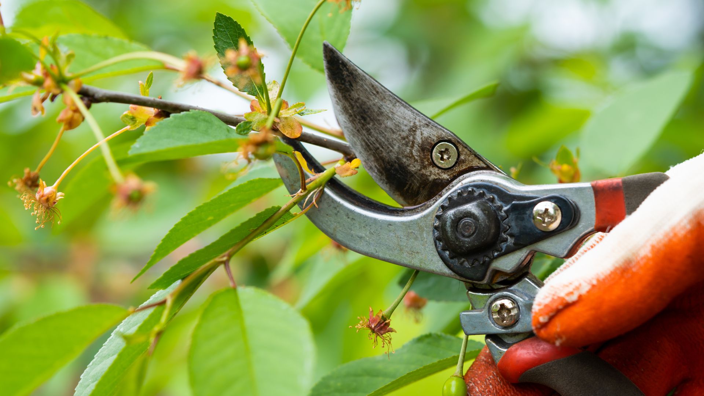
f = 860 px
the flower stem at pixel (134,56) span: 3 centimetres
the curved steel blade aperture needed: 2 centimetres
